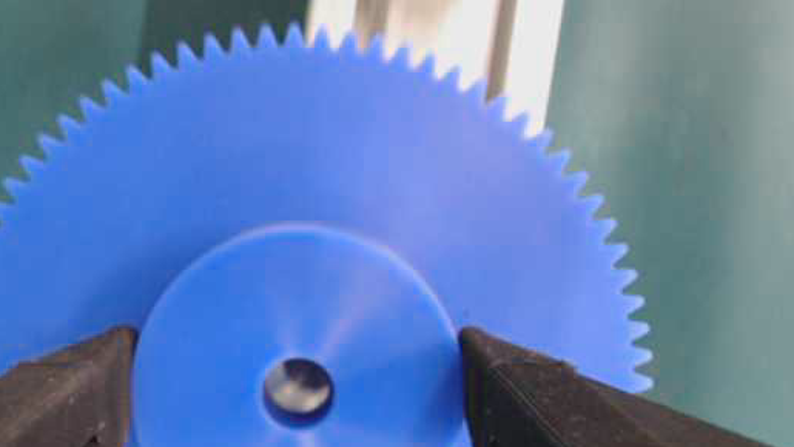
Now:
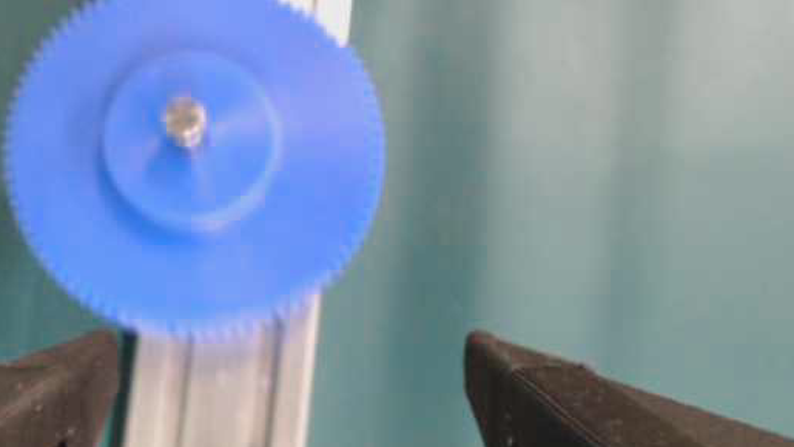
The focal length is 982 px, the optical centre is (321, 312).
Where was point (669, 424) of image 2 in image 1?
on the gripper
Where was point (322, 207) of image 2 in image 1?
hidden
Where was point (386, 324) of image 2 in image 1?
hidden
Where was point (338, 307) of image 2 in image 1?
hidden
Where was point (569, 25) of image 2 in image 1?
out of view
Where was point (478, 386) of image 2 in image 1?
on the gripper
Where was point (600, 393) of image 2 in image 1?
on the gripper
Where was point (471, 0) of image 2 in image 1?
out of view
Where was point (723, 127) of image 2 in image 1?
out of view
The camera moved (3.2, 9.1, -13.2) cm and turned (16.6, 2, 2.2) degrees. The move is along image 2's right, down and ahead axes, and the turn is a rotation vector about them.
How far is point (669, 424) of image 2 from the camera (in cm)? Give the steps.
Same point in image 1: it moves with the camera, so can't triangulate
Estimated depth ≈ 11.3 cm
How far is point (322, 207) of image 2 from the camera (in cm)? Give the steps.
Same point in image 1: hidden, so can't triangulate
Estimated depth ≈ 30.4 cm
